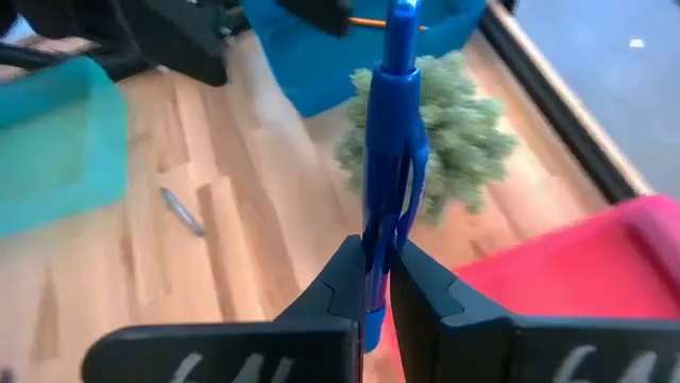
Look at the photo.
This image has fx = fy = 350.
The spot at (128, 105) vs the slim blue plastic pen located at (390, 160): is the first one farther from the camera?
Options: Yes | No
Yes
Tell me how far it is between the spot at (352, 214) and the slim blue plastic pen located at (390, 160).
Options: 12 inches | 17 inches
12 inches
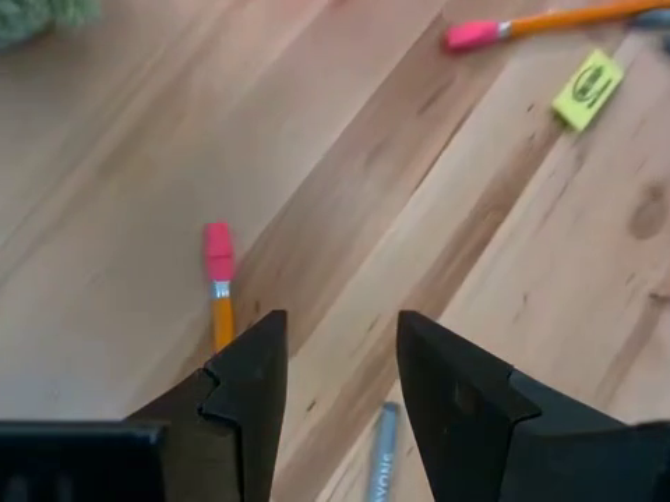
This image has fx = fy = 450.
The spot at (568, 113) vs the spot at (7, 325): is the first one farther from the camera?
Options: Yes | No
Yes
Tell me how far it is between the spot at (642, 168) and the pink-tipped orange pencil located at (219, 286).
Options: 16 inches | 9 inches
9 inches
